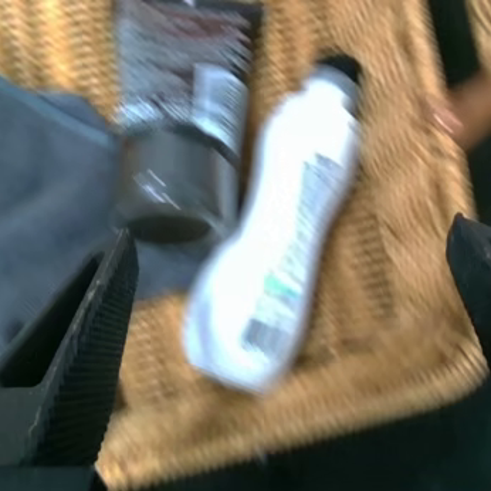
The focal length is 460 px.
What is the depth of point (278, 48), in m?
0.228
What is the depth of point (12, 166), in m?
0.186
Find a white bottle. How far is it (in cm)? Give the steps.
Pixel: (253, 290)
Edge pixels: (226, 383), (330, 57)
Apparent size = √((330 - 226)² + (383 - 57)²) = 342 px
Actual size ≈ 14.7 cm
Depth = focal length × actual size / apparent size = 460 × 14.7 / 342 = 19.8 cm
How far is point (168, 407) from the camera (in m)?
0.199
